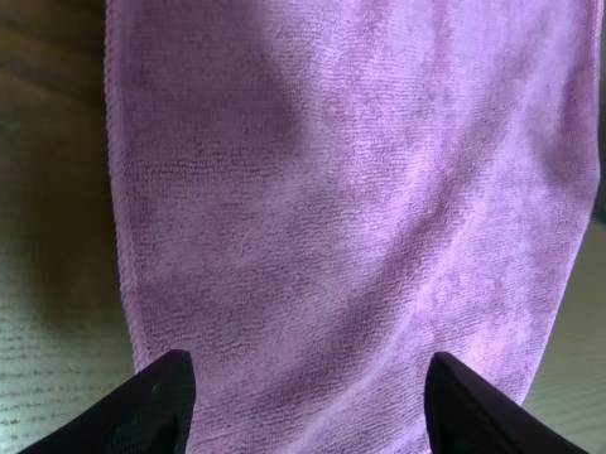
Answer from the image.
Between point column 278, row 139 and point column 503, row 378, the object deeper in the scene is point column 503, row 378.
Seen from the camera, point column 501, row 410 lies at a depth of 6cm.
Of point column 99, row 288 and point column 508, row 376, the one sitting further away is point column 508, row 376.
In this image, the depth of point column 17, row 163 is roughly 12cm.
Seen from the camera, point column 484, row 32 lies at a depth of 22cm.
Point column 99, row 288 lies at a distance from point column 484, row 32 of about 23cm.
